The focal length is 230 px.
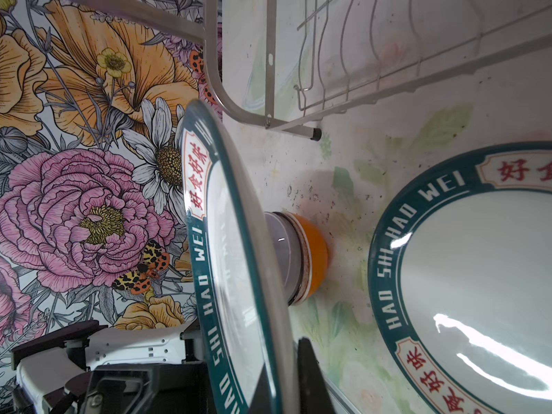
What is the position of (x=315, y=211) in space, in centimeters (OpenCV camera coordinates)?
(5.8, 0.7, 33.9)

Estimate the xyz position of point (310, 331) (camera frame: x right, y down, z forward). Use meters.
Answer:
(0.056, 0.186, 0.356)

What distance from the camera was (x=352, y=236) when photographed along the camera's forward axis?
0.911ft

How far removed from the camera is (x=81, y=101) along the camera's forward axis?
59.3cm

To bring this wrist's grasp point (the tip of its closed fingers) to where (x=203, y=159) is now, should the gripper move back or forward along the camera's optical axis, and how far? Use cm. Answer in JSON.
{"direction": "forward", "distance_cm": 6.4}

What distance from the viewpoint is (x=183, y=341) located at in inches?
16.96

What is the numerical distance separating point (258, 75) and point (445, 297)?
0.477 meters

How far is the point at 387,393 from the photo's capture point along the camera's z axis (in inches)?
9.37

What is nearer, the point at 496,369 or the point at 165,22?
the point at 496,369

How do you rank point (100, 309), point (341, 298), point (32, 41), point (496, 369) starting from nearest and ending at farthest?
point (496, 369)
point (341, 298)
point (32, 41)
point (100, 309)

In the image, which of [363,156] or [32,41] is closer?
[363,156]

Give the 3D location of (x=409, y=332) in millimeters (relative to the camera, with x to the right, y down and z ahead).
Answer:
(126, 111, 206)

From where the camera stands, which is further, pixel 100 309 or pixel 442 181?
pixel 100 309

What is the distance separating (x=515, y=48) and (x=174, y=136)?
712mm

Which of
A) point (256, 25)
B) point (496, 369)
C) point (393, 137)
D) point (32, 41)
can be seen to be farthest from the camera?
point (32, 41)

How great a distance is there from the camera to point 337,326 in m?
0.304

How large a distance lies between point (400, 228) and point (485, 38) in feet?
0.477

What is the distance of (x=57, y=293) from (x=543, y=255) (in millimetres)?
879

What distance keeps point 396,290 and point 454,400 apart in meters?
0.086

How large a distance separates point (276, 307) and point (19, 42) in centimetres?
79.2

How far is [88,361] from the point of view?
41.8cm

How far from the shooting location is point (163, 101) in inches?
26.52

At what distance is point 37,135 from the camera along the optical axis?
0.563 m

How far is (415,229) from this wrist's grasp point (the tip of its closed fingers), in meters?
0.170

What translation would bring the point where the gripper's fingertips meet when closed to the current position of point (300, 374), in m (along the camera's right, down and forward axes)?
(0.003, -0.008, -0.024)

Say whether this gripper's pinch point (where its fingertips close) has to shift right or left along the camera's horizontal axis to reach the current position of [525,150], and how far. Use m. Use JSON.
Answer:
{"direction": "right", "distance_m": 0.144}

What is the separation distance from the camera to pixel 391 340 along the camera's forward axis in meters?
0.212
